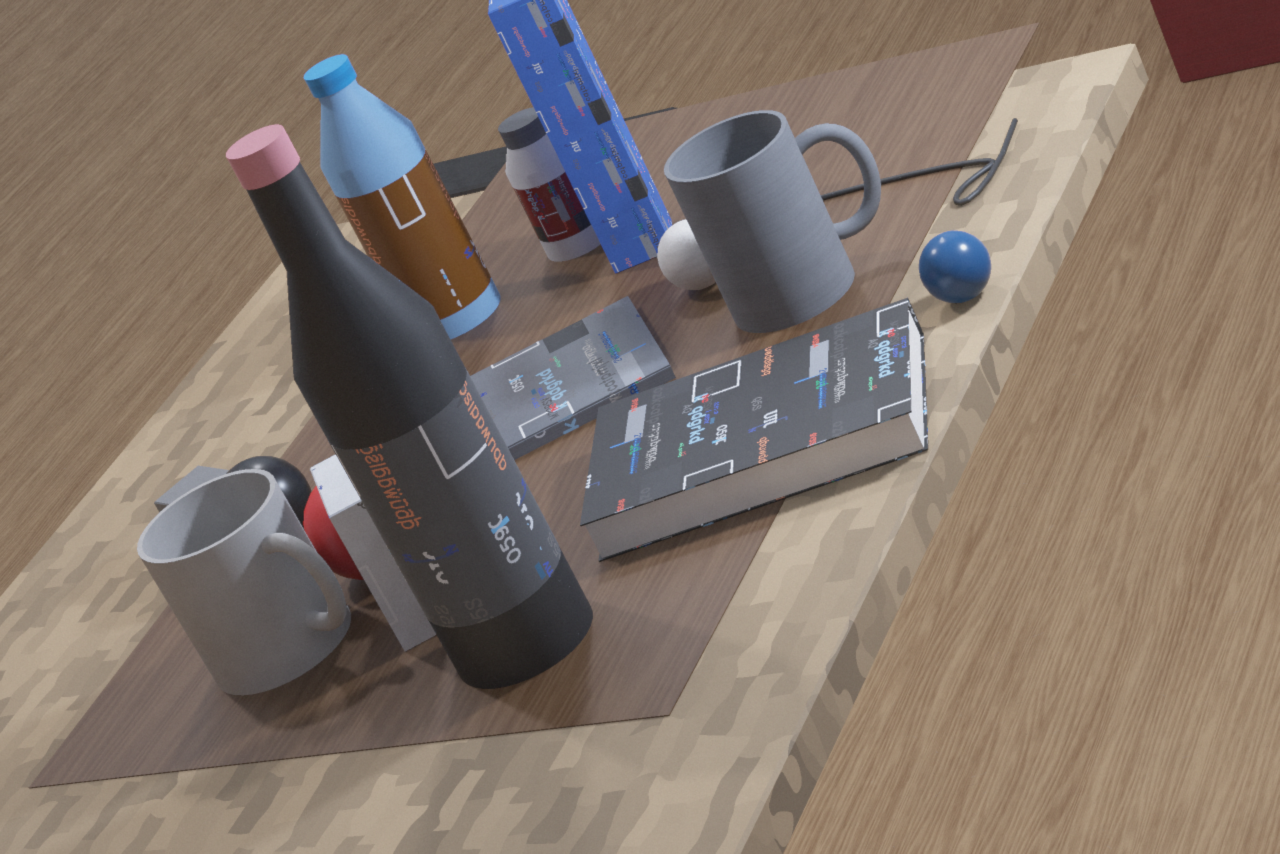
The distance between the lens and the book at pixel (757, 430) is 1.54 m.
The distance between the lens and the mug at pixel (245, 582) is 1.55 m.
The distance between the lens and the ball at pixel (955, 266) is 1.59 m.
